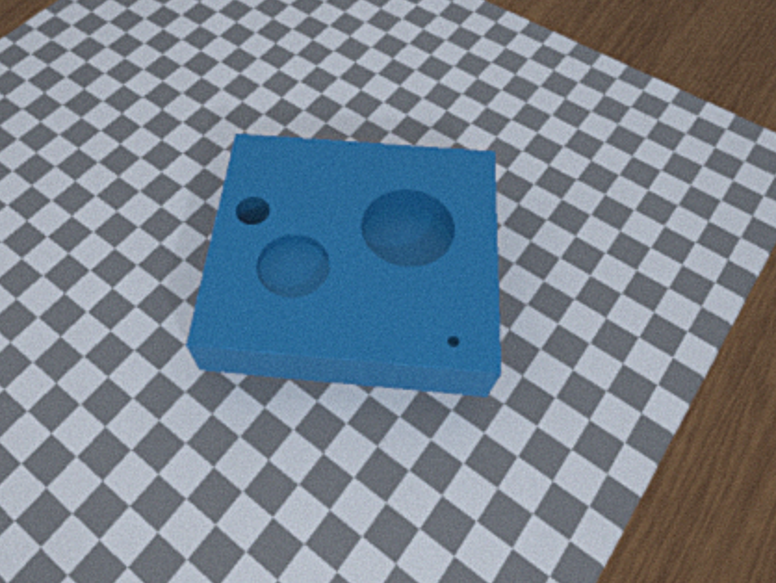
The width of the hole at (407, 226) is 49 millimetres.
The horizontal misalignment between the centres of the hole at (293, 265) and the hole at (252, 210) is 41 millimetres.
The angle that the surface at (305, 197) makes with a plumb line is 90 deg.
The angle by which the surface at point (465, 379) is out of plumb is 1 deg.
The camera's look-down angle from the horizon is 61 deg.
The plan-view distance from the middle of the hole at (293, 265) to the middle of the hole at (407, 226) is 64 millimetres.
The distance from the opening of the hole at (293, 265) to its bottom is 7 millimetres.
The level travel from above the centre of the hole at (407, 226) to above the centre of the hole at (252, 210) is 83 millimetres.
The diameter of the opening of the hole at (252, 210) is 18 millimetres.
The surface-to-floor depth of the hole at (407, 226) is 15 millimetres.
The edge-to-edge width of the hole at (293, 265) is 37 millimetres.
